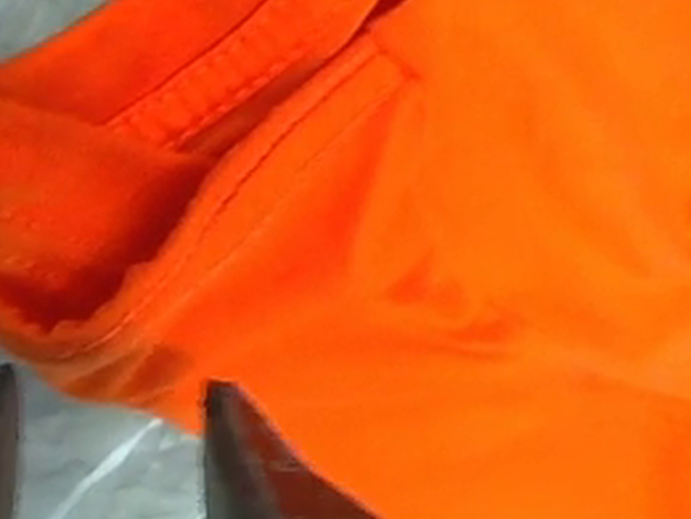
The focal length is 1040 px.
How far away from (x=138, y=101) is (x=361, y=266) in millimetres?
52

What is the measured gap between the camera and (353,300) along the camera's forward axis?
0.203 m

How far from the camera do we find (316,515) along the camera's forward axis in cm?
9.5

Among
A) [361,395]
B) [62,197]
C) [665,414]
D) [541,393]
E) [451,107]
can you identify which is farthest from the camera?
[665,414]

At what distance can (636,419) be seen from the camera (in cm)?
29.9

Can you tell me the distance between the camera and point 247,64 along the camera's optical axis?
176 mm

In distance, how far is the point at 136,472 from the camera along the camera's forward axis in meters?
0.206

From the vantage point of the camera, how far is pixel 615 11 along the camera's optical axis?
0.761 ft

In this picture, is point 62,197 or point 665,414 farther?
point 665,414

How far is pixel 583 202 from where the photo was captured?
0.242 meters

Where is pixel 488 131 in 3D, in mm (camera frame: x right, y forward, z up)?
(27, 215, 25)

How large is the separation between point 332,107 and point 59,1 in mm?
49

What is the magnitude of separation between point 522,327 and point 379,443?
42 millimetres

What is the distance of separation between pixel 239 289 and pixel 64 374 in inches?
1.39

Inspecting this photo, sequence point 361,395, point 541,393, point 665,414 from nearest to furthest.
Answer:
point 361,395 → point 541,393 → point 665,414

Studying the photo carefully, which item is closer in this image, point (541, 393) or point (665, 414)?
point (541, 393)

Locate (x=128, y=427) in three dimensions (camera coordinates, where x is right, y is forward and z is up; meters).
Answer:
(-0.043, 0.201, -0.033)

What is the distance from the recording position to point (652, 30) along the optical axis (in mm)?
243

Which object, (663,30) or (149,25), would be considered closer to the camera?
(149,25)

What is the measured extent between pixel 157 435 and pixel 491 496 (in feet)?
0.329

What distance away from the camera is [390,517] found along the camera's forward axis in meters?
0.246

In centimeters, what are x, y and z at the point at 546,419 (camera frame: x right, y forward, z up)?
(4.9, 27.2, -4.0)
